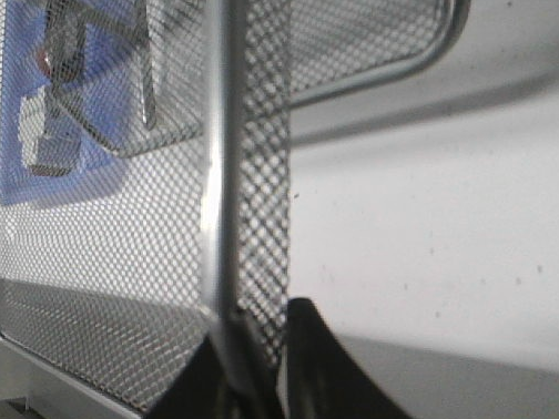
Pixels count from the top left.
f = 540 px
[request] Depth estimate for the spot at (437, 290), please. A rough figure will do.
[reply] about 19 centimeters
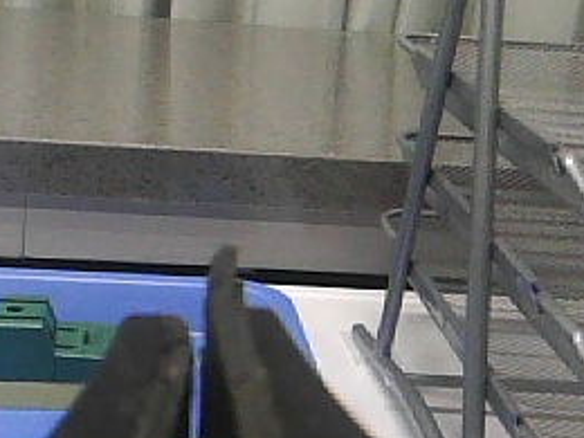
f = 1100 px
[request] Depth estimate for the spot at (227, 391), please. A rough figure will do.
[reply] about 10 centimeters
